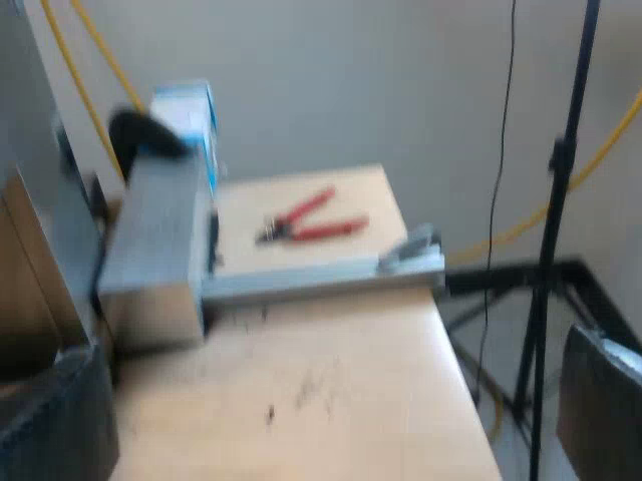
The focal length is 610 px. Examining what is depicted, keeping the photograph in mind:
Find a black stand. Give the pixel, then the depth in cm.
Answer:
(549,247), 103.9 cm

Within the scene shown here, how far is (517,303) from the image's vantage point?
5.742 ft

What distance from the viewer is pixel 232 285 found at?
0.610 meters

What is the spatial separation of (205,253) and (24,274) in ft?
0.687

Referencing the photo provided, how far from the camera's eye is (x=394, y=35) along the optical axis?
1.282 meters

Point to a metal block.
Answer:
(151, 250)

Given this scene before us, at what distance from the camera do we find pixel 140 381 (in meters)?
0.553

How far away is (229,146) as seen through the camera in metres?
1.388

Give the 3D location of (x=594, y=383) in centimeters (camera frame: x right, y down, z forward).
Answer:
(4.1, 2.0, 9.5)

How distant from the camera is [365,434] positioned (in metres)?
0.485

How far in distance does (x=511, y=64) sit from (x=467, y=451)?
1067 millimetres

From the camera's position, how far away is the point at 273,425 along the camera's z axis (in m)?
0.499

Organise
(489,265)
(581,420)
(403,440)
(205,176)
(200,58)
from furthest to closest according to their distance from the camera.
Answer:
1. (489,265)
2. (200,58)
3. (205,176)
4. (403,440)
5. (581,420)

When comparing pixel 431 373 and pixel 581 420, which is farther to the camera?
pixel 431 373

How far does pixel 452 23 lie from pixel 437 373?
37.75 inches

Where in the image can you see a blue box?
(186, 121)

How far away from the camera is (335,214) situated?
757 mm

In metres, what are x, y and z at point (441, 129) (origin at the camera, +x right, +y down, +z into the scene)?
(0.257, -0.280, 1.411)

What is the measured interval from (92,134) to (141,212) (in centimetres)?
75.3

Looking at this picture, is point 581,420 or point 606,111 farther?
point 606,111
